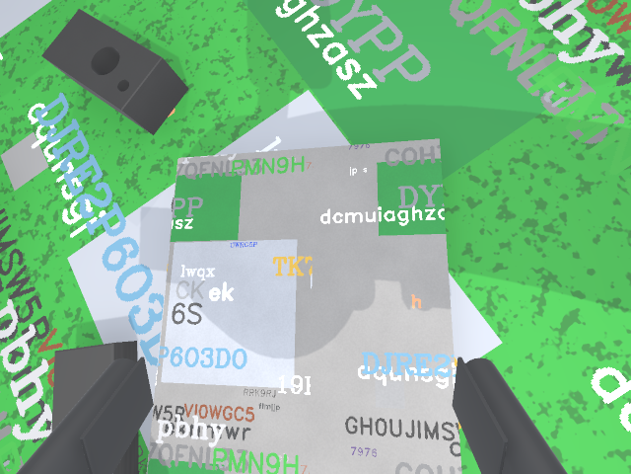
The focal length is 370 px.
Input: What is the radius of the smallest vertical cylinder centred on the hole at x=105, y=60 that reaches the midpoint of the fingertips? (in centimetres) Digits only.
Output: 19.2
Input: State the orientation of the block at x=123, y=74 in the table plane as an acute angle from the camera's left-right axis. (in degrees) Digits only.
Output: 36
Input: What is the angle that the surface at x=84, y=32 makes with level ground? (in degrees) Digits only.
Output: 0
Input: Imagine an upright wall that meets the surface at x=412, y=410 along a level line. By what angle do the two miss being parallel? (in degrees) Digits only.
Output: 90
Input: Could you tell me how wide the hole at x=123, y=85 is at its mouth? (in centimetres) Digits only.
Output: 0.7
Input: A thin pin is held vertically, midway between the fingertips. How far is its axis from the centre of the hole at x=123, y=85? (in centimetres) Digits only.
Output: 17.1
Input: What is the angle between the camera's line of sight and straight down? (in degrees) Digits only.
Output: 16
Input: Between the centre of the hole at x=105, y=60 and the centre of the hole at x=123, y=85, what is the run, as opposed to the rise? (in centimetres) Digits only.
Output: 2.1
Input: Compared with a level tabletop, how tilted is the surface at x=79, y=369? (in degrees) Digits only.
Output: 0
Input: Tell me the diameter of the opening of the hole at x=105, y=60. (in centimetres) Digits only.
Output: 1.7
